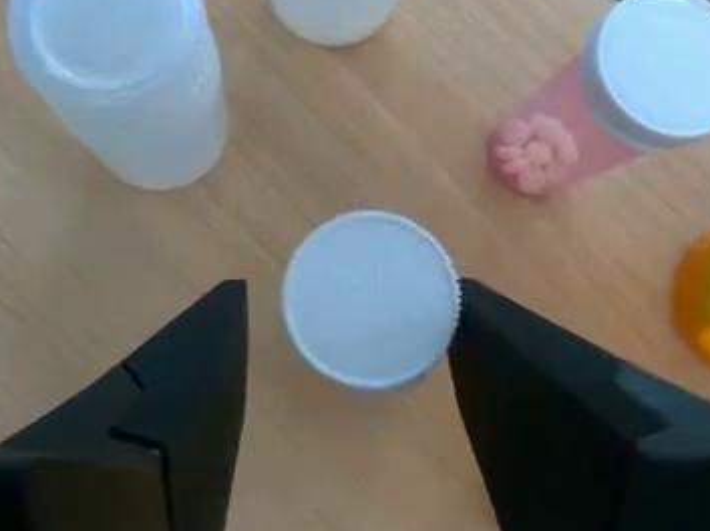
### Suppose the photo fades out column by column, beginning on the left. Is the small white-capped bottle at (113, 47) gone before the middle of the picture?
yes

### To crop away whatever lies beyond the small white-capped bottle at (113, 47), on the side opposite the cap at (369, 288), which edge of the image would you trim, left or right?
left

